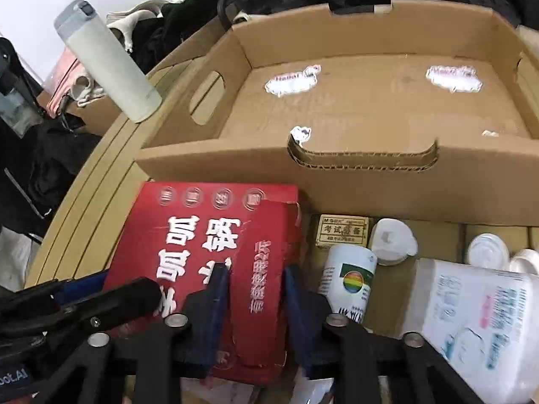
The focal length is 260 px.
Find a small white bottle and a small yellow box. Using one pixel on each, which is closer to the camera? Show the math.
Small white bottle: pixel (348, 277), depth ≈ 11.5 cm
Small yellow box: pixel (342, 230), depth ≈ 14.9 cm
Comparison: 11.5 < 14.9
Answer: small white bottle
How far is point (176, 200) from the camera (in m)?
0.15
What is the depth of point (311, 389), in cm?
9.7
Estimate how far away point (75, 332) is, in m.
0.08
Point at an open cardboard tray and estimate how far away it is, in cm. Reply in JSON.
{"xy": [367, 107], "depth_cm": 20.0}
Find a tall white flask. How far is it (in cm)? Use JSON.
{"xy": [107, 60], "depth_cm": 27.6}
